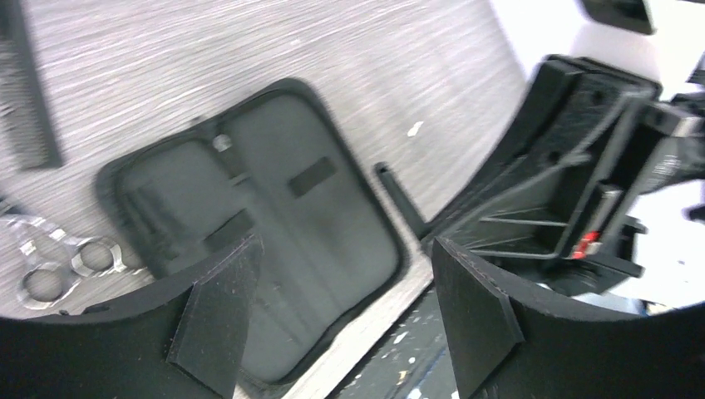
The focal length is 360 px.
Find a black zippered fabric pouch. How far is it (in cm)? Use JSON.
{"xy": [258, 170], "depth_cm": 30.4}
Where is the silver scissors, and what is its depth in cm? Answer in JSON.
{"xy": [71, 270], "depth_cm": 23.4}
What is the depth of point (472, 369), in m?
0.102
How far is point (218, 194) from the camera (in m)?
0.288
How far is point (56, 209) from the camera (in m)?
0.235
